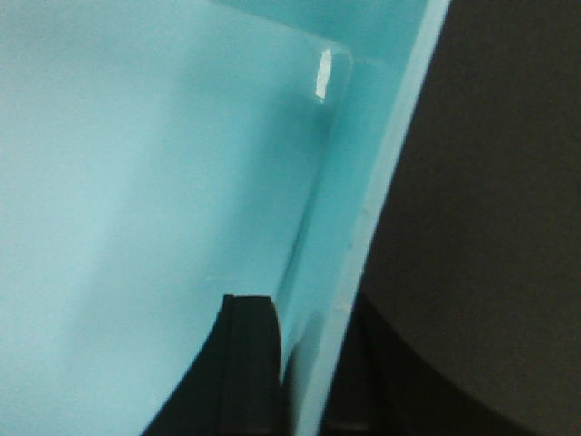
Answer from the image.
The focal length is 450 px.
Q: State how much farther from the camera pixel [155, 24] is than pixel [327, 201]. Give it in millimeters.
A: 28 mm
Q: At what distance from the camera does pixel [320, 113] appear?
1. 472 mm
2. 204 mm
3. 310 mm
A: 2
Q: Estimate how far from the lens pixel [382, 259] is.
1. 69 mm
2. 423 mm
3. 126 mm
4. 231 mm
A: 4
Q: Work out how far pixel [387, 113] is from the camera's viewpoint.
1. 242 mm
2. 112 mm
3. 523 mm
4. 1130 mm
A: 2
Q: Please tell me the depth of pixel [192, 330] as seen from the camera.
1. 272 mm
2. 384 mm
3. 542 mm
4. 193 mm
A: 4
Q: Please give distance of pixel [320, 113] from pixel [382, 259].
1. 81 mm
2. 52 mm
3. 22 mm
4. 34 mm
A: 1
